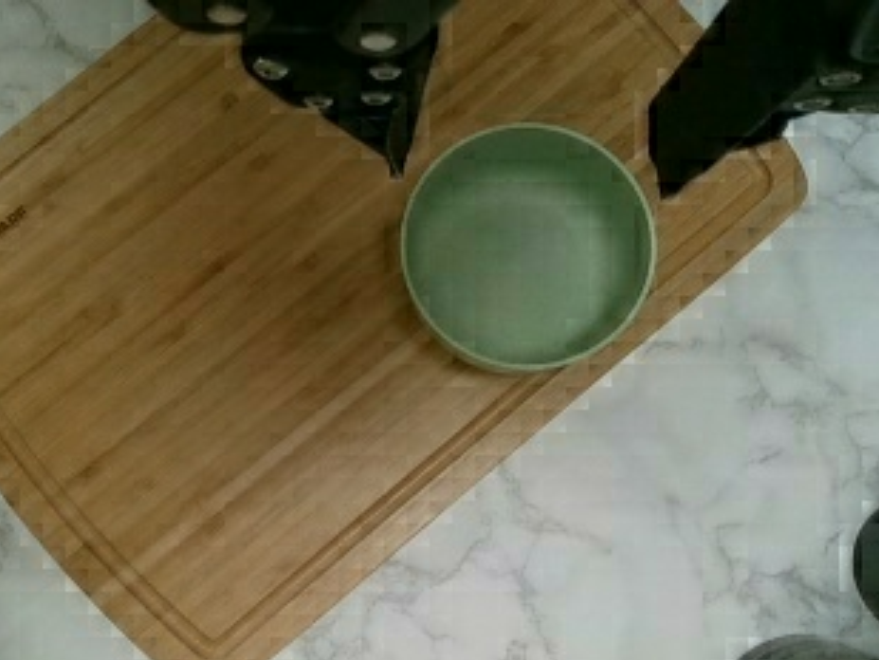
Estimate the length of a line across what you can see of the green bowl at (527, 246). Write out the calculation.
True size ≈ 11.6 cm
Opposite edges: (472, 135), (583, 357)
Apparent size = √((583 − 472)² + (357 − 135)²) = 248 px
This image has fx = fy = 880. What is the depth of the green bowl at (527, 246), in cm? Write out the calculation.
Depth = focal length × true size ÷ apparent size = 880 × 11.6 ÷ 248 = 41.2 cm
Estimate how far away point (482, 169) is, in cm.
42.9
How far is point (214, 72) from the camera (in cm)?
47.3
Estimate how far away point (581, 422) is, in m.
0.45
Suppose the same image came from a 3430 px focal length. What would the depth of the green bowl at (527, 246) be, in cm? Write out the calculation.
Depth = focal length × true size ÷ apparent size = 3430 × 11.6 ÷ 248 = 160.4 cm
